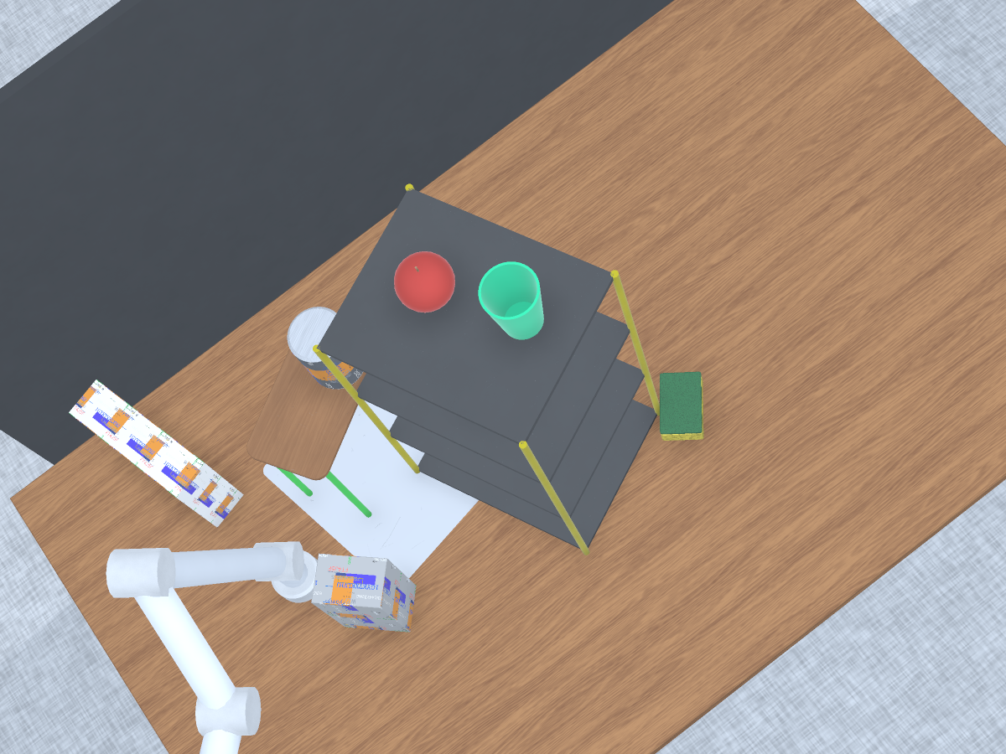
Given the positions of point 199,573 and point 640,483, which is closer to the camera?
point 199,573

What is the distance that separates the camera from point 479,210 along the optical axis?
2484 millimetres

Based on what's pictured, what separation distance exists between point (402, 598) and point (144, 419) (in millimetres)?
431

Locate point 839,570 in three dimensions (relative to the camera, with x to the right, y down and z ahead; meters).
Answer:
(0.443, 0.256, 2.207)

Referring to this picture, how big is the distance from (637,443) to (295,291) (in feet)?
1.88

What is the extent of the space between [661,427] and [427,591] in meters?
0.39

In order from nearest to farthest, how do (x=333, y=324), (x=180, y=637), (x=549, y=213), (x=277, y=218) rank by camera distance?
1. (x=180, y=637)
2. (x=333, y=324)
3. (x=549, y=213)
4. (x=277, y=218)

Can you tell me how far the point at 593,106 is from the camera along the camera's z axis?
2507mm

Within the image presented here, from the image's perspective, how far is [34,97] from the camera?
87.48 inches

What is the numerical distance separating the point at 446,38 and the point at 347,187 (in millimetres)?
322

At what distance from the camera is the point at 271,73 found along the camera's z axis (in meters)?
2.49

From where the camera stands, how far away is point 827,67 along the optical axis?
8.059 ft

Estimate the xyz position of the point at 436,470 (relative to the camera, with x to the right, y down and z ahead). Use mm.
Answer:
(-93, 131, 2350)

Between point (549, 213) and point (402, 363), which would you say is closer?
point (402, 363)

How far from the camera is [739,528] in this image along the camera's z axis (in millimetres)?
2251

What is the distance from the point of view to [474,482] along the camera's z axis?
7.658 ft

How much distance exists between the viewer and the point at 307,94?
2585 millimetres
